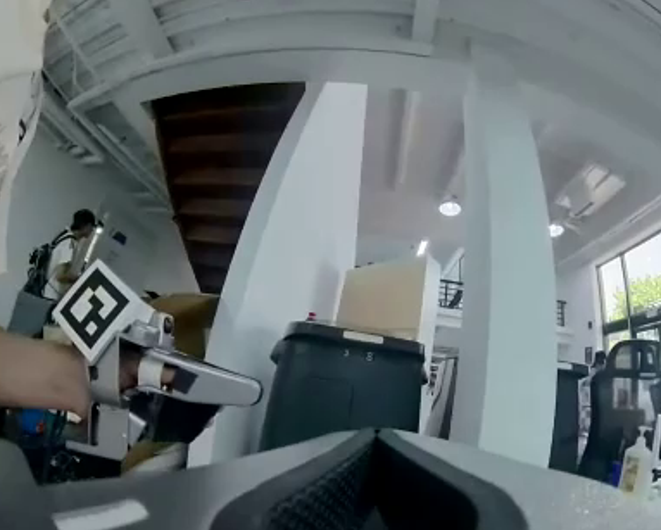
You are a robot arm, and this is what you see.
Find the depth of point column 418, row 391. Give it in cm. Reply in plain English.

Along the camera's viewing axis, point column 418, row 391 is 81.2 centimeters out.

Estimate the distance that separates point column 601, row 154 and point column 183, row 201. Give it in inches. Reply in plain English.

The segment joining point column 601, row 154 and point column 183, row 201 has a length of 239.6 inches.

